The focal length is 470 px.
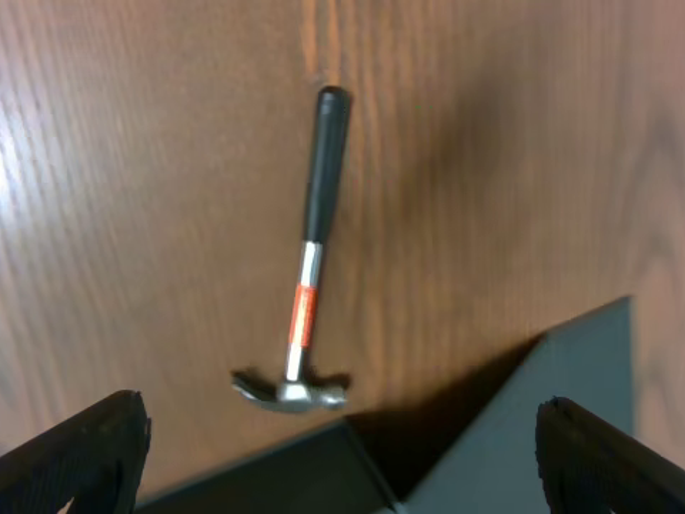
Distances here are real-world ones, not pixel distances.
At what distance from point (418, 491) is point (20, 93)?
0.862ft

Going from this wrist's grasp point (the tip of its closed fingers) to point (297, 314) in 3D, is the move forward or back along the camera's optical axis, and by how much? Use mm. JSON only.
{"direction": "forward", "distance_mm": 164}

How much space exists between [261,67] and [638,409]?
394 millimetres

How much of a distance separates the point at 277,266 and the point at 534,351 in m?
0.19

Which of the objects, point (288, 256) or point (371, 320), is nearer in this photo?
point (288, 256)

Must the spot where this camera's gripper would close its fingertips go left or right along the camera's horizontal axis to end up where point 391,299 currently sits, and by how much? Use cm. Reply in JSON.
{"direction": "right", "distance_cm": 3.1}

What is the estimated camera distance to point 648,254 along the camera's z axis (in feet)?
1.14

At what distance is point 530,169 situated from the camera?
297 mm

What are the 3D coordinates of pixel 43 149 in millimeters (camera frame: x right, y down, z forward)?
(-137, -49, 212)

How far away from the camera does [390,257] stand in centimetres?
28.0

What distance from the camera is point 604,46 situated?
29.5 centimetres

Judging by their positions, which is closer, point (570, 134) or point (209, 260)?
point (209, 260)

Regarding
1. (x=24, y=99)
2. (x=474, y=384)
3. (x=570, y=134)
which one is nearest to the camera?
(x=24, y=99)

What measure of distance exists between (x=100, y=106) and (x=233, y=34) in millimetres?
71

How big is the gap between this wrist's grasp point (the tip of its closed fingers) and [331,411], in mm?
205

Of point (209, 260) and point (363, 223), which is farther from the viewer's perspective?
point (363, 223)

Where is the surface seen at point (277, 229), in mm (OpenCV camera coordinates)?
(-35, -15, 254)

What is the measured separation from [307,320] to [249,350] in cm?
3.8

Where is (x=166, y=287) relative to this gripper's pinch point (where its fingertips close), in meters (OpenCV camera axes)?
(-0.092, -0.018, 0.147)

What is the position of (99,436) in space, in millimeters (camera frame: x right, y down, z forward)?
(-41, 30, 78)

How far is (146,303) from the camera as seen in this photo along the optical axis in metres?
0.24

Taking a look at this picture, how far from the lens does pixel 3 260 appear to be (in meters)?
0.22

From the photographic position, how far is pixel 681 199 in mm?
346

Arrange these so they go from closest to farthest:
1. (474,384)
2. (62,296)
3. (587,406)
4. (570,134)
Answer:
(62,296), (570,134), (474,384), (587,406)

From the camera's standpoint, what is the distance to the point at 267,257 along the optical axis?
0.840ft

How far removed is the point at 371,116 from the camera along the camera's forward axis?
10.11 inches

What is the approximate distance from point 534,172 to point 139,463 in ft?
0.92
